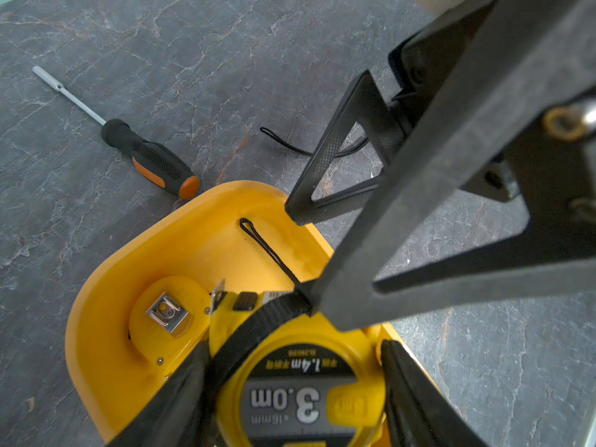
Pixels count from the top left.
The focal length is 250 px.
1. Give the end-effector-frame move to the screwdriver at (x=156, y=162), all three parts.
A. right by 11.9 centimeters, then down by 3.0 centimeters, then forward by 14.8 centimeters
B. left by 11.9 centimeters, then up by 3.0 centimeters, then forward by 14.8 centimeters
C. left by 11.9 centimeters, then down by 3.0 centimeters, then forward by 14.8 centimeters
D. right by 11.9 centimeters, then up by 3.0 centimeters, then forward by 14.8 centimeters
B. left by 11.9 centimeters, then up by 3.0 centimeters, then forward by 14.8 centimeters
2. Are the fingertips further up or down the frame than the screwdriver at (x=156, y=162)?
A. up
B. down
B. down
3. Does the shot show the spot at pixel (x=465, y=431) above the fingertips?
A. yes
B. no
B. no
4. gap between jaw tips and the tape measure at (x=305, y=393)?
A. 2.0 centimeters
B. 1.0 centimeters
A. 2.0 centimeters
